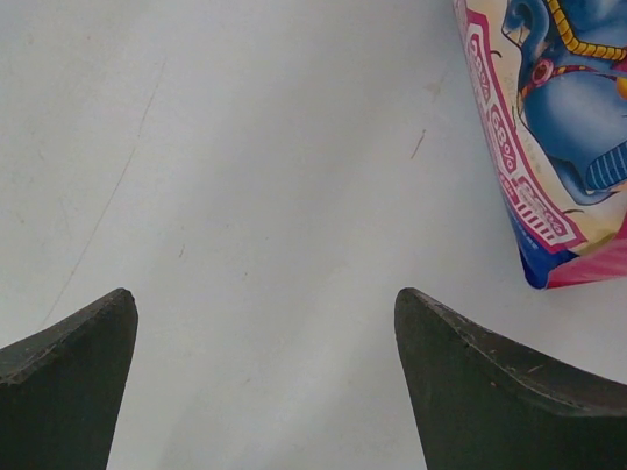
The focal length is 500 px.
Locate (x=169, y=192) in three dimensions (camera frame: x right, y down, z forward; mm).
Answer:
(-109, -32, 369)

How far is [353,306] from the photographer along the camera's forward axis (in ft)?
1.206

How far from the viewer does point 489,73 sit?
0.998 ft

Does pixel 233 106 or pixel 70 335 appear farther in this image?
pixel 233 106

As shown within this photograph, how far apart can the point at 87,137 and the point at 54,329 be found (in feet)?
1.001

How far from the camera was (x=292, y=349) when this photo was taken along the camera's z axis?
361 millimetres

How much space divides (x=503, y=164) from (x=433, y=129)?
0.261 ft

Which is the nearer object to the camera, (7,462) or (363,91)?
(7,462)

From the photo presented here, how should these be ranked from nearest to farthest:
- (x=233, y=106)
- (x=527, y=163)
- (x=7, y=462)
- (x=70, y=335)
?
(x=7, y=462) < (x=70, y=335) < (x=527, y=163) < (x=233, y=106)

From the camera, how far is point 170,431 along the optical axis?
0.348m

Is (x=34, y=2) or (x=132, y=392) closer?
(x=132, y=392)

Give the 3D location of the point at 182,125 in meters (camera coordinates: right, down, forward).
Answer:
(-0.101, -0.084, 0.377)

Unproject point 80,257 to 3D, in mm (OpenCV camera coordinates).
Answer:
(-174, 17, 359)

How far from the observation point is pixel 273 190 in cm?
37.5

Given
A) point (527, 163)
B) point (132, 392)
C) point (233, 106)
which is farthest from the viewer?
point (233, 106)

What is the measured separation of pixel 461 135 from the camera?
0.389 metres

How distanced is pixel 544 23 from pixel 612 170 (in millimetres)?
85

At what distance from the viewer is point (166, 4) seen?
0.389 m

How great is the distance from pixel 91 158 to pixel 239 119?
0.117 metres

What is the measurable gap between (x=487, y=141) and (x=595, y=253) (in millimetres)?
104

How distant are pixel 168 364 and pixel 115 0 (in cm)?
28.9

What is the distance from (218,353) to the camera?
357 millimetres

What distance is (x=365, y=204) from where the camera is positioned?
378 mm
